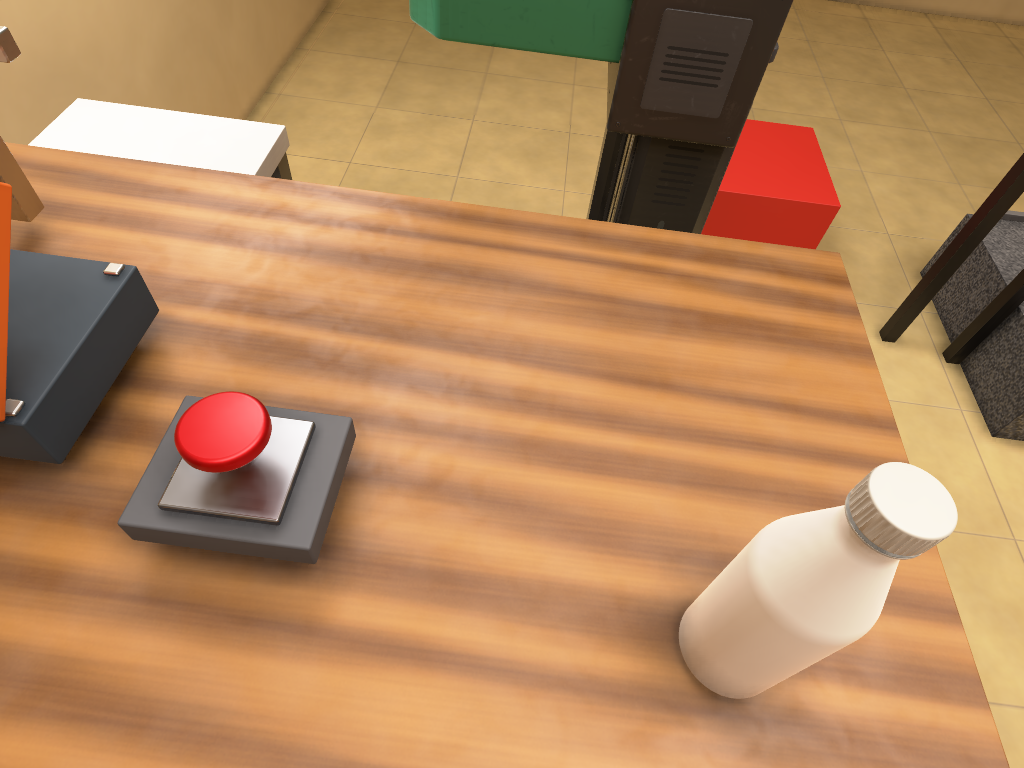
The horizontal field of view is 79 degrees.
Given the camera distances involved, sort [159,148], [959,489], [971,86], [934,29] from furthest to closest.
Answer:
[934,29]
[971,86]
[959,489]
[159,148]

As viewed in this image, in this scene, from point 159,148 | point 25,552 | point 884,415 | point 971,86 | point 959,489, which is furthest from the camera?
point 971,86

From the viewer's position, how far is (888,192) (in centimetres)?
215.1

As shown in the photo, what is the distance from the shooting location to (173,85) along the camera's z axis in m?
1.68

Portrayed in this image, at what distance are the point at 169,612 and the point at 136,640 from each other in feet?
0.07

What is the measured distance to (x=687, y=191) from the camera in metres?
0.79

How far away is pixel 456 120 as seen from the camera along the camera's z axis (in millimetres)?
2214

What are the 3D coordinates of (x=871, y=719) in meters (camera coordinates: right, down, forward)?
(0.224, 0.209, 0.388)

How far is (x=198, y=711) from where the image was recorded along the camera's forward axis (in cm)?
36.2

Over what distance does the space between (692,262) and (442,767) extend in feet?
1.64

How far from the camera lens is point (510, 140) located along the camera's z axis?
2163mm

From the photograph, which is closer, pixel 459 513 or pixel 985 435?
pixel 459 513

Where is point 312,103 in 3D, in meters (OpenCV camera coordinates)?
(-0.707, -0.995, 2.207)

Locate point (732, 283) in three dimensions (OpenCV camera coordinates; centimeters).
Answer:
(22.2, -10.1, 62.6)

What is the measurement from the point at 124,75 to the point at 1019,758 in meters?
2.33

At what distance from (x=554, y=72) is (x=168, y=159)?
1847mm

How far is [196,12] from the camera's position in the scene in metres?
1.75

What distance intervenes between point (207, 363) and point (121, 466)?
10.4cm

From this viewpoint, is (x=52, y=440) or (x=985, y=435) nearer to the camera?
(x=52, y=440)

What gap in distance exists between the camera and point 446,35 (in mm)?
663

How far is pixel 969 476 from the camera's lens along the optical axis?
57.21 inches

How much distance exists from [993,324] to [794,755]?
1.61 meters

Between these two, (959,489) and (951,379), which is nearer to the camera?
(959,489)
